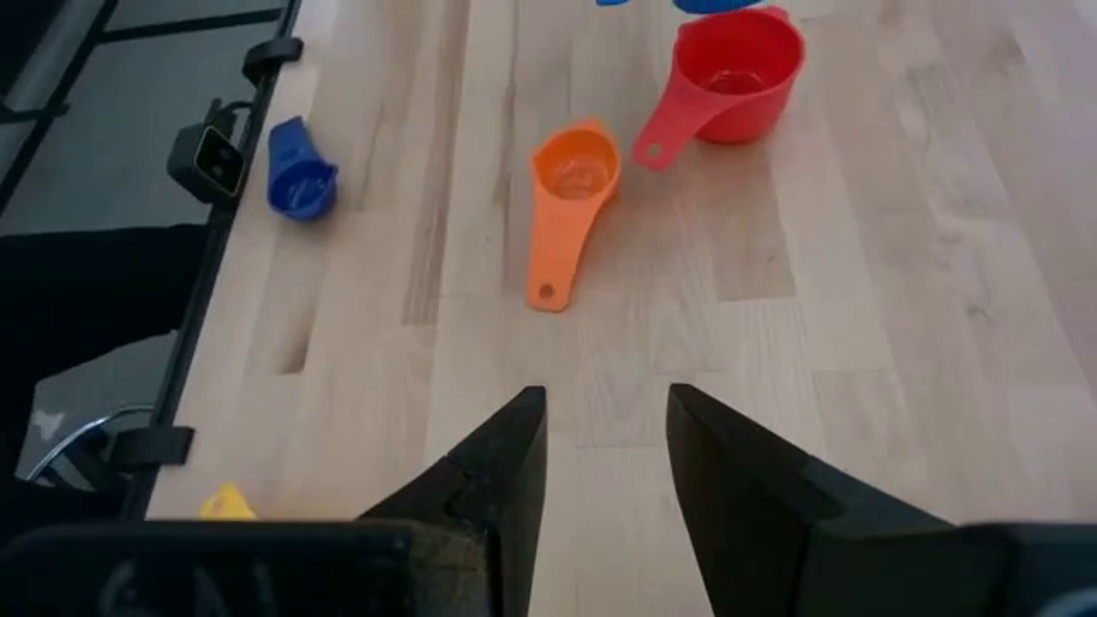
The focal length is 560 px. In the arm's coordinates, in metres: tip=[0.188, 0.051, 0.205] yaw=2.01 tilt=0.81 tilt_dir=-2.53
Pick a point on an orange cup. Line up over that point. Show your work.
Orange cup: at (576, 161)
Going straight down, the gripper lands at: (641, 512)
Gap right in the image: about -0.029 m
Gap up in the image: about 0.239 m
Image right, in the arm's axes = (cos(yaw), sin(yaw)) = (cos(2.01), sin(2.01)) = (-0.425, 0.905)
Image up, in the arm's axes = (-sin(yaw), cos(yaw)) = (-0.905, -0.425)
Move = gap right * image right + gap up * image up = -0.029 * (-0.425, 0.905) + 0.239 * (-0.905, -0.425) = (-0.204, -0.128) m
Target = tip + move = (0.188, 0.051) + (-0.204, -0.128) = (-0.016, -0.077) m
Length of the move = sqrt((-0.204)^2 + (-0.128)^2) = 0.241 m
Lined up already (within 0.02 m)? 0.241 >= 0.02, so no
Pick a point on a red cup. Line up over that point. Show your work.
Red cup: at (741, 45)
Going straight down, the gripper lands at: (641, 512)
Gap right in the image: about 0.094 m
Gap up in the image: about 0.314 m
Image right, in the arm's axes = (cos(yaw), sin(yaw)) = (cos(2.01), sin(2.01)) = (-0.425, 0.905)
Image up, in the arm's axes = (-sin(yaw), cos(yaw)) = (-0.905, -0.425)
Move = gap right * image right + gap up * image up = 0.094 * (-0.425, 0.905) + 0.314 * (-0.905, -0.425) = (-0.324, -0.048) m
Target = tip + move = (0.188, 0.051) + (-0.324, -0.048) = (-0.136, 0.003) m
Length of the move = sqrt((-0.324)^2 + (-0.048)^2) = 0.328 m
Lined up already (within 0.02 m)? 0.328 >= 0.02, so no
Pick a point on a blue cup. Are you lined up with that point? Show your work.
Blue cup: at (302, 173)
Going straight down, the gripper lands at: (641, 512)
Gap right in the image: about -0.247 m
Gap up in the image: about 0.254 m
Image right, in the arm's axes = (cos(yaw), sin(yaw)) = (cos(2.01), sin(2.01)) = (-0.425, 0.905)
Image up, in the arm's axes = (-sin(yaw), cos(yaw)) = (-0.905, -0.425)
Move = gap right * image right + gap up * image up = -0.247 * (-0.425, 0.905) + 0.254 * (-0.905, -0.425) = (-0.125, -0.331) m
Target = tip + move = (0.188, 0.051) + (-0.125, -0.331) = (0.063, -0.280) m
Length of the move = sqrt((-0.125)^2 + (-0.331)^2) = 0.354 m
Lined up (within 0.02 m)? 0.354 >= 0.02, so no
